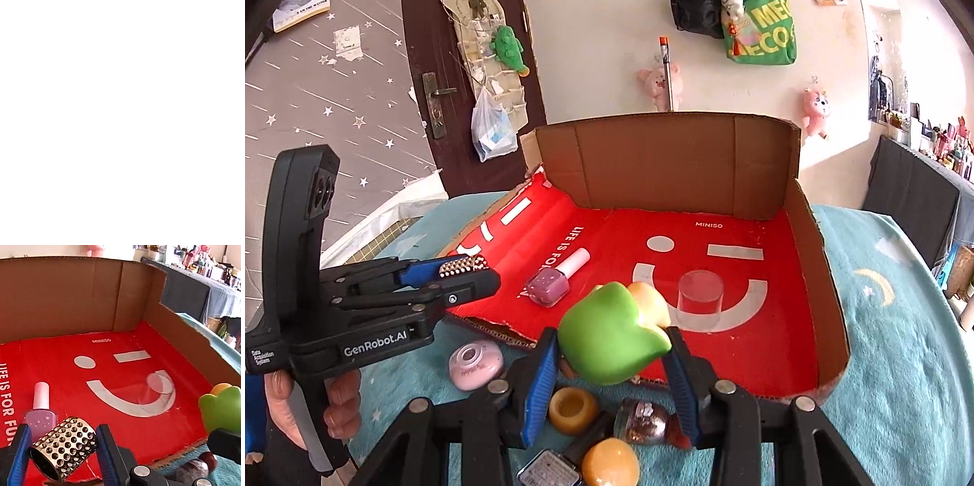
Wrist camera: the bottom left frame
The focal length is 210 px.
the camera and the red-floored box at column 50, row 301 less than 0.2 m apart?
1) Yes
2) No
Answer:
2
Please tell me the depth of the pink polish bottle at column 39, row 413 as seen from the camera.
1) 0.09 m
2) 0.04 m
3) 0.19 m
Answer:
3
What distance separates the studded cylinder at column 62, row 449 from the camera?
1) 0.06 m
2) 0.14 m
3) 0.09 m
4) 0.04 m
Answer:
3
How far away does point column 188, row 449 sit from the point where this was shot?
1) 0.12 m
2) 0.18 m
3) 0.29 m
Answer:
2
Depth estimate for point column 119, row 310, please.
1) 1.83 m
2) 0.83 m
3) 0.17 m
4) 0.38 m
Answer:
4
